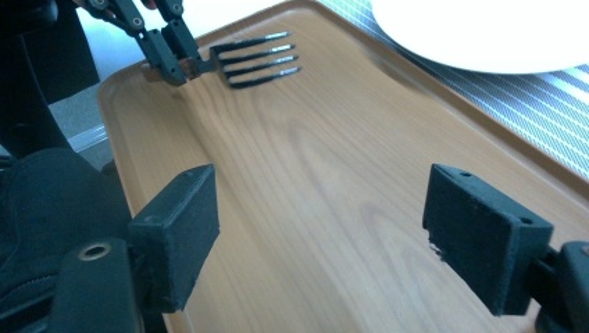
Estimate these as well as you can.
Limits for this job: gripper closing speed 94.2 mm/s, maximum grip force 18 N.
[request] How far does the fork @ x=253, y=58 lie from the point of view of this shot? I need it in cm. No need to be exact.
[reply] 32 centimetres
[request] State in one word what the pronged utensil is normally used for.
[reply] Eating
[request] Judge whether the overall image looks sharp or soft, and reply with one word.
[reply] Soft
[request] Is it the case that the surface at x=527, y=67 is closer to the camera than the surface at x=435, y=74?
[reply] yes
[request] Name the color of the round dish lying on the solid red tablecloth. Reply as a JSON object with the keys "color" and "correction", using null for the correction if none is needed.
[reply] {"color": "white", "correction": "The surface by the dish is not solid red; it has a pale striped pattern."}
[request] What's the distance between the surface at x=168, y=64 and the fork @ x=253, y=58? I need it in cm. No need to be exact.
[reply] 13 centimetres
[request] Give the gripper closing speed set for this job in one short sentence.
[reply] The gripper closing speed is set to 94.2 mm/s.
